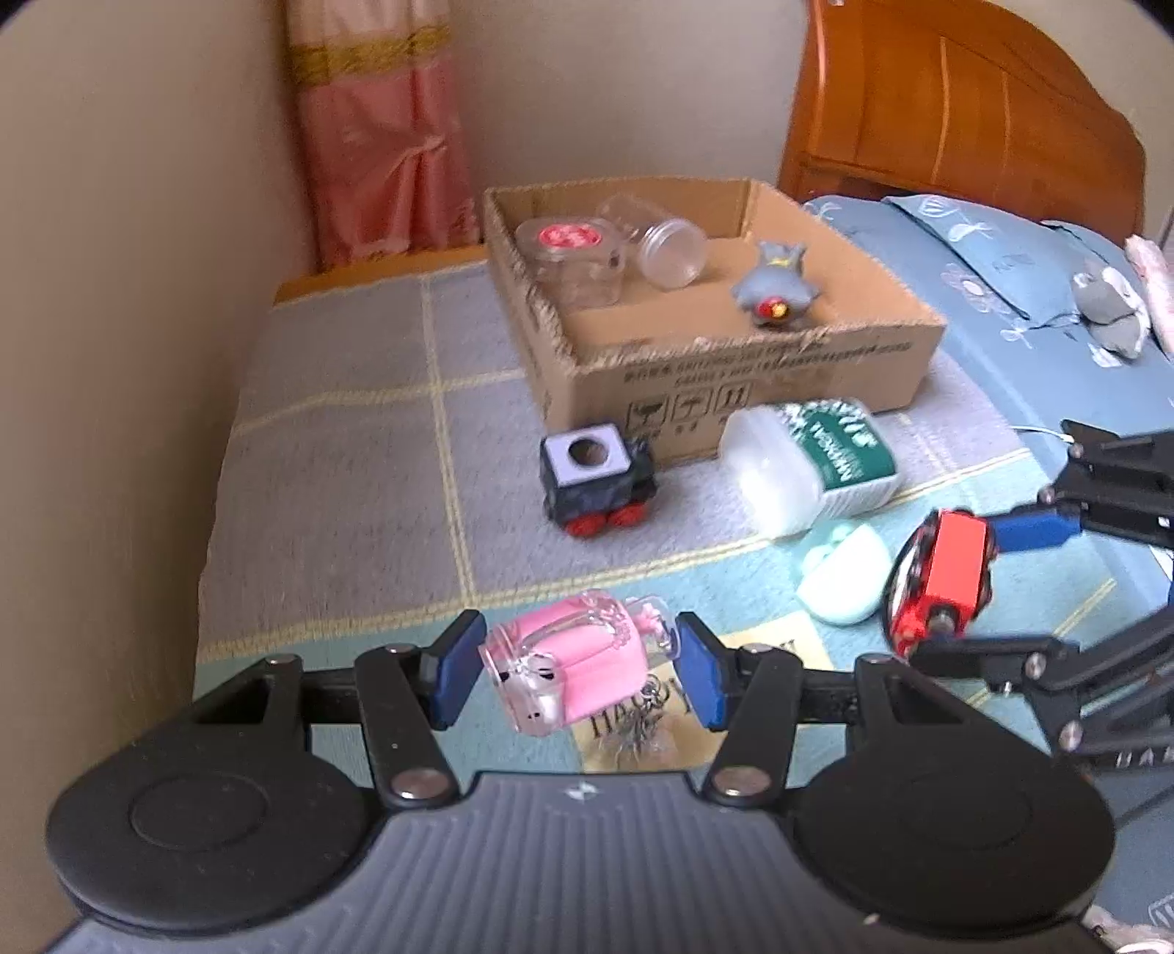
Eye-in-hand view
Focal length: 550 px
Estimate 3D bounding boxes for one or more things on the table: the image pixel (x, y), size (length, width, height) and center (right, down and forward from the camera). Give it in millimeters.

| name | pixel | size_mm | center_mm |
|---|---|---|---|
| toy train car | [593, 479] | [51, 27, 47] | [4, 6, 250] |
| mint green plastic object | [844, 567] | [50, 46, 23] | [122, 48, 240] |
| white plastic bottle | [794, 467] | [80, 62, 42] | [116, -3, 269] |

